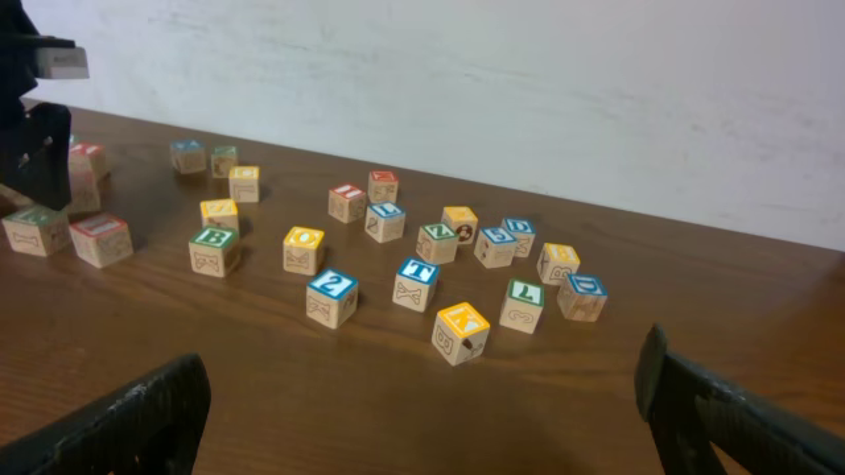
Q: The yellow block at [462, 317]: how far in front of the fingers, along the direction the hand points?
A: About 19.0 centimeters.
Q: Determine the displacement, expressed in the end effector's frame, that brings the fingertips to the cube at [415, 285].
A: Left 0.4 centimeters; down 11.1 centimeters; forward 23.0 centimeters.
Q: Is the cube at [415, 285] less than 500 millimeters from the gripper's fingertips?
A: Yes.
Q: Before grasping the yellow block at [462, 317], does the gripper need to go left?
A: No.
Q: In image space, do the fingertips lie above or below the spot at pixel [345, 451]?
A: Above.
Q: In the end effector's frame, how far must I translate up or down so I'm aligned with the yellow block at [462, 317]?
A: Down 11.4 centimeters.
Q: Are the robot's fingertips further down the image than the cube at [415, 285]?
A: Yes.
